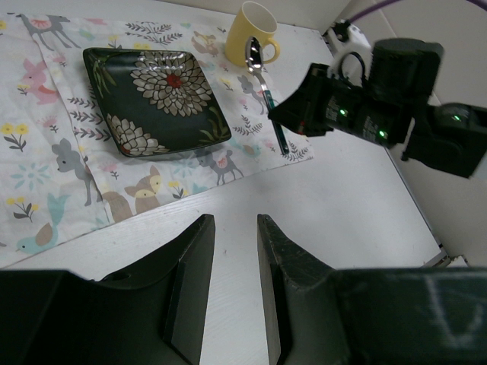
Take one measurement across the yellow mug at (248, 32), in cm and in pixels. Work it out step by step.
Actual span ≈ 9.5 cm
Endpoints: (227, 35), (276, 29)
Apparent span = sqrt((276 - 227)^2 + (35 - 29)^2) = 49 px
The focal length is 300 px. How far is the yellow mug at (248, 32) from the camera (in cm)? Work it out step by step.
Distance = focal length * actual span / apparent span = 300 * 9.5 / 49 = 58.2 cm
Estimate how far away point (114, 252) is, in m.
0.366
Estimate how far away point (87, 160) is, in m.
0.392
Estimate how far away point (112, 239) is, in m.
0.371
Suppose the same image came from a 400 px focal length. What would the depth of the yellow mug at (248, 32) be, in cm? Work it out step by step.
Distance = focal length * actual span / apparent span = 400 * 9.5 / 49 = 77.6 cm
